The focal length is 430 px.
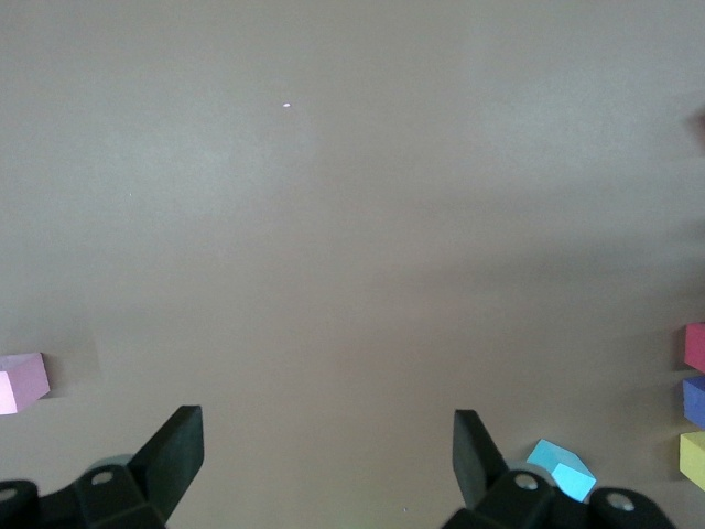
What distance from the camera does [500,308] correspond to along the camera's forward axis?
23.37 inches

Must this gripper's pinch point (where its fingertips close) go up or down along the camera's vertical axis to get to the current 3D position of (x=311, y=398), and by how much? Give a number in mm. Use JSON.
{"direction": "down", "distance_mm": 125}

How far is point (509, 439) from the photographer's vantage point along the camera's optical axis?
2.084 ft

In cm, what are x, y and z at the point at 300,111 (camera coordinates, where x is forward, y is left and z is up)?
(53.6, 7.0, 19.8)

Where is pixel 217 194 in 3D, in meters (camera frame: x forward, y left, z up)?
(0.556, 0.181, 0.098)

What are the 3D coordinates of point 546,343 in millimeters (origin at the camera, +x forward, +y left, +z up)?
(605, -272, -105)

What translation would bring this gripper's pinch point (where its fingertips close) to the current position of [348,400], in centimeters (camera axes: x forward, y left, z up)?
(45.5, 0.0, -12.8)

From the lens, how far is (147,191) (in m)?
0.55

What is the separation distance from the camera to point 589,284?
23.17 inches

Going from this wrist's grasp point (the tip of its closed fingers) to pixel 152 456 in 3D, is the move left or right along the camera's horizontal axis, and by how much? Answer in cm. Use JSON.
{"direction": "left", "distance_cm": 4.6}

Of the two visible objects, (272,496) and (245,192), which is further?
(272,496)

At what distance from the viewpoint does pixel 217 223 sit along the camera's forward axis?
22.20 inches

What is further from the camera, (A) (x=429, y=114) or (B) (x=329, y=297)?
(B) (x=329, y=297)

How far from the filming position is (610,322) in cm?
60.0

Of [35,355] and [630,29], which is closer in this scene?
[630,29]

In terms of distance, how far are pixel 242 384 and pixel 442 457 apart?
31.7 cm

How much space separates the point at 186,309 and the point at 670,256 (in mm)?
670

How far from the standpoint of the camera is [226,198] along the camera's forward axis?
558 mm

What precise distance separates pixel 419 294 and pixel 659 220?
33.8cm

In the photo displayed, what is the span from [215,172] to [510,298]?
0.43 metres

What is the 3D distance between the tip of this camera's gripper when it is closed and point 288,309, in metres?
0.43

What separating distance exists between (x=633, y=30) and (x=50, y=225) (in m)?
0.79

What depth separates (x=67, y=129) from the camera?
1.761 feet

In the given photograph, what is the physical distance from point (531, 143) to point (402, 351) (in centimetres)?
32.5

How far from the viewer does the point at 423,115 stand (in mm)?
539
